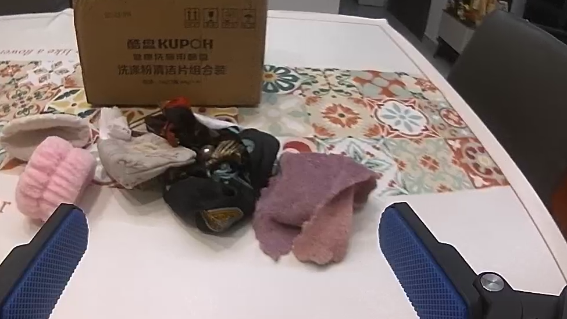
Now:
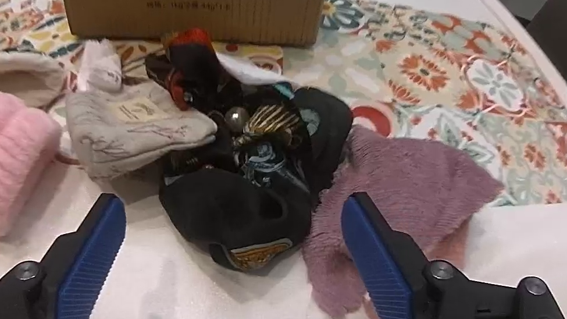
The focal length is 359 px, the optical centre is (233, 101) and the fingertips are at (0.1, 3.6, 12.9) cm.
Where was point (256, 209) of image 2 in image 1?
[220, 192]
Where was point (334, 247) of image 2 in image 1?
[269, 217]
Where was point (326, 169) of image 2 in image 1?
[262, 174]
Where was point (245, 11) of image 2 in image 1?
[209, 84]
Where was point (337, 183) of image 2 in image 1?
[270, 183]
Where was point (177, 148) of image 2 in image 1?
[174, 165]
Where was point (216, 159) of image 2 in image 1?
[196, 173]
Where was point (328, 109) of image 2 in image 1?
[262, 140]
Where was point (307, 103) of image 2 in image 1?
[247, 136]
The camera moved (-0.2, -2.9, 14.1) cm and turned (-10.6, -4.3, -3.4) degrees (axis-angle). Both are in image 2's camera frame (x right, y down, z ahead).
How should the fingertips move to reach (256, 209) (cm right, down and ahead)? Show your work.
Same point in image 1: (220, 192)
Lens distortion: small
With the camera's turn undone = (220, 192) rotated by (10.6, 4.3, 3.4) degrees = (244, 124)
Disparity in y = 124 - 209 = -85 px
Pixels from centre = 124 - 101 = 23 px
Depth = (focal length * move down - pixels from centre * move ahead) / disparity = (359 * (-2.9) - 23 * 14.1) / (-85) = (-1041.1 - 324.3) / (-85) = -1365.4 / (-85) = 16.1 cm
Right of the camera ≈ 1.1 cm
Down from the camera ≈ 5.0 cm
Offset = (right, down, depth) - fingertips = (1.1, 5.0, 16.1) - (0.1, 3.6, 12.9) = (1.0, 1.4, 3.2) cm
Between the fingers? no
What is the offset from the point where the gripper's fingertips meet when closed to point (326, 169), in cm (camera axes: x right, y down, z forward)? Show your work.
Same point in image 1: (262, 174)
Lens distortion: small
With the camera's turn undone = (262, 174) rotated by (10.6, 4.3, 3.4) degrees = (286, 109)
Disparity in y = 109 - 169 = -60 px
Pixels from centre = 109 - 101 = 8 px
Depth = (focal length * move down - pixels from centre * move ahead) / disparity = (359 * (-2.9) - 8 * 14.1) / (-60) = (-1041.1 - 112.8) / (-60) = -1153.9 / (-60) = 19.2 cm
Right of the camera ≈ 5.2 cm
Down from the camera ≈ 3.8 cm
Offset = (right, down, depth) - fingertips = (5.2, 3.8, 19.2) - (0.1, 3.6, 12.9) = (5.1, 0.2, 6.3) cm
Between the fingers? no
